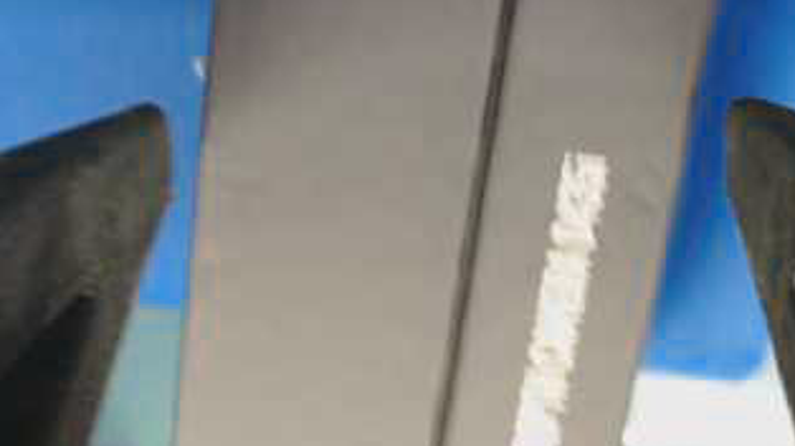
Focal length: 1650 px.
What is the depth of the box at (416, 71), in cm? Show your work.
True size ≈ 5.1 cm
Edge pixels: (213, 51), (691, 100)
Apparent size = √((691 − 213)² + (100 − 51)²) = 481 px
Distance from the camera = focal length × true size ÷ apparent size = 1650 × 5.1 ÷ 481 = 17.5 cm
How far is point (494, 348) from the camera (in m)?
0.183
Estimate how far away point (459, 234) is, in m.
0.178
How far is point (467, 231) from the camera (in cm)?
17.8
